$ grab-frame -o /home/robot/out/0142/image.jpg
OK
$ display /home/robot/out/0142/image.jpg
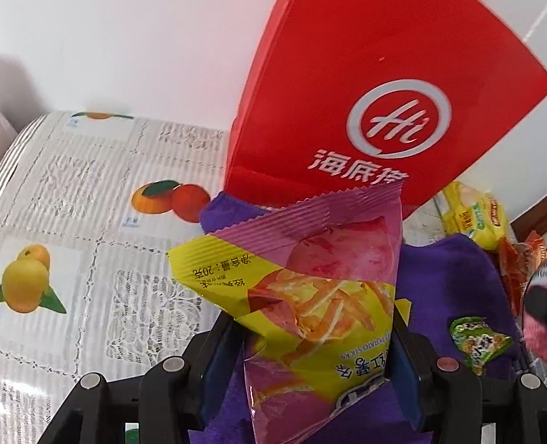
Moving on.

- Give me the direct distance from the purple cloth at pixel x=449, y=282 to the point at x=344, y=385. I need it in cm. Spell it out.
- thirty centimetres
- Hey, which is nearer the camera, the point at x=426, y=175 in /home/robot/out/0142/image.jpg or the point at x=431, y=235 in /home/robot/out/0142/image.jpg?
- the point at x=426, y=175 in /home/robot/out/0142/image.jpg
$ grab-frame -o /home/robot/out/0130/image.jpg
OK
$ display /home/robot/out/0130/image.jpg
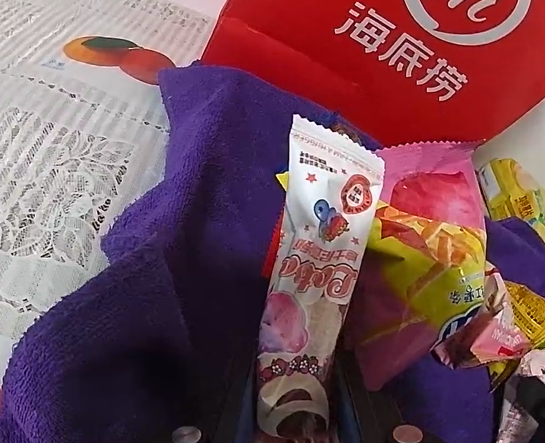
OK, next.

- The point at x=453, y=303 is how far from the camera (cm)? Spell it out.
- twelve centimetres
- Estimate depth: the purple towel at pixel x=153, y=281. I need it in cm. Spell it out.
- nine centimetres
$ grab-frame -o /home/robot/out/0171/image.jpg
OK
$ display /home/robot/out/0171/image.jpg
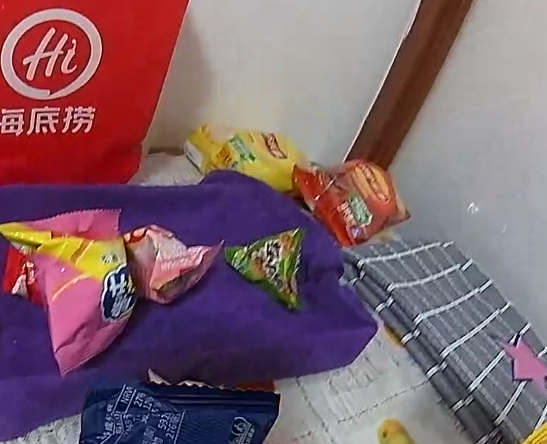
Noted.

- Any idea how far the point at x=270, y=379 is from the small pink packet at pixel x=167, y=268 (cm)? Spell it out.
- eleven centimetres
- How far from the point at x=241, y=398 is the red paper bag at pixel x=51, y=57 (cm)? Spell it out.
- thirty-three centimetres
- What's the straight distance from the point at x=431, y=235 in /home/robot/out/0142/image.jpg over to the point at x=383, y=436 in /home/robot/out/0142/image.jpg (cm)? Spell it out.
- twenty-nine centimetres
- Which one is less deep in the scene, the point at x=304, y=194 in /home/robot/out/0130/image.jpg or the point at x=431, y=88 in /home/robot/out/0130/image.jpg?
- the point at x=304, y=194 in /home/robot/out/0130/image.jpg
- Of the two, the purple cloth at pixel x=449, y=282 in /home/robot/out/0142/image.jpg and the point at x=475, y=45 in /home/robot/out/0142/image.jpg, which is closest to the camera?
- the point at x=475, y=45 in /home/robot/out/0142/image.jpg
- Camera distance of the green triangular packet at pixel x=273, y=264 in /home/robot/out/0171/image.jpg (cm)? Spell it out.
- thirty-nine centimetres
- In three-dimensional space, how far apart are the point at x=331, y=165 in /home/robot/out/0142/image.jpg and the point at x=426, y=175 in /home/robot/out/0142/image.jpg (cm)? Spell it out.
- ten centimetres
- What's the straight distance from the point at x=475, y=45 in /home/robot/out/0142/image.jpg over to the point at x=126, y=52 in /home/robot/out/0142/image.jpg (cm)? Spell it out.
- thirty-three centimetres
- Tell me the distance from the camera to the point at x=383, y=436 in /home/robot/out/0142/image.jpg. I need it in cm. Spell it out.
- nineteen centimetres
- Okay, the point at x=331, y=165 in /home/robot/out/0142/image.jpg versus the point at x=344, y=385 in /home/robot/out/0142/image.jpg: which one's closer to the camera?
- the point at x=344, y=385 in /home/robot/out/0142/image.jpg
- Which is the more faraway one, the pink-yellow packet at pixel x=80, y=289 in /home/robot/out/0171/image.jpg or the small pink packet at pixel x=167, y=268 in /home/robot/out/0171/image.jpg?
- the small pink packet
